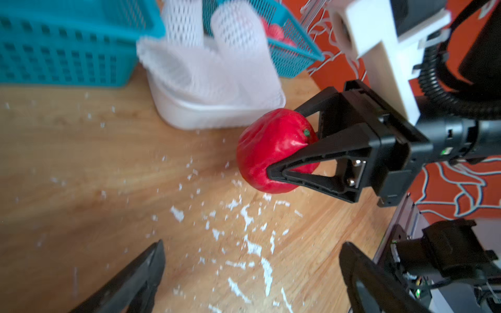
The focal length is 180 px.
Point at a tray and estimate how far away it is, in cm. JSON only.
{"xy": [206, 116], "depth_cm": 25.7}
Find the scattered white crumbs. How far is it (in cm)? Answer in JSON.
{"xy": [249, 222], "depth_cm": 25.7}
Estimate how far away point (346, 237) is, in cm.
34.4
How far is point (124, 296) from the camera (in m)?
0.068
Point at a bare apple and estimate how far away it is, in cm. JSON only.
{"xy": [260, 154], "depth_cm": 17.0}
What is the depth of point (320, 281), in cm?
26.6
